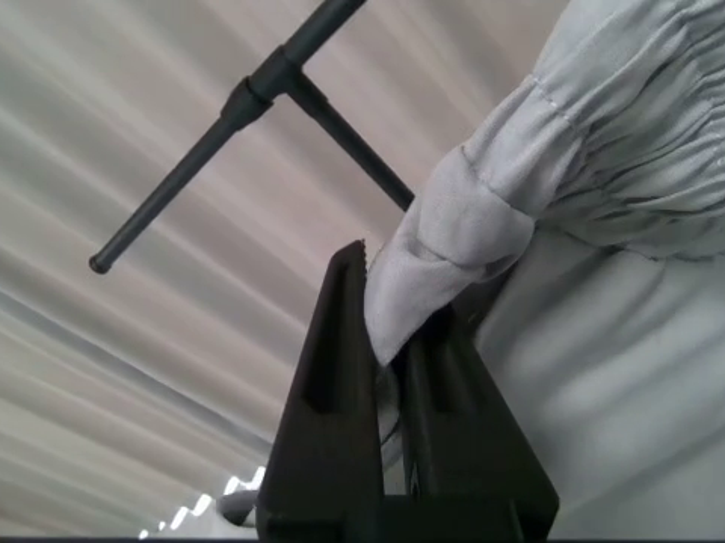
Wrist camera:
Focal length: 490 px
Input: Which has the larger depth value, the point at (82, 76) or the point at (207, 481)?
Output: the point at (207, 481)
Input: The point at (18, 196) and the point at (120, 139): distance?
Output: 29.4 centimeters
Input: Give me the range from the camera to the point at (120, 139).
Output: 104.4 centimeters
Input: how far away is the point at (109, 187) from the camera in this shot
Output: 109.9 centimeters
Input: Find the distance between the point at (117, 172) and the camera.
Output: 108.1 centimeters
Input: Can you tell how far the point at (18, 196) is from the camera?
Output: 108.7 centimeters
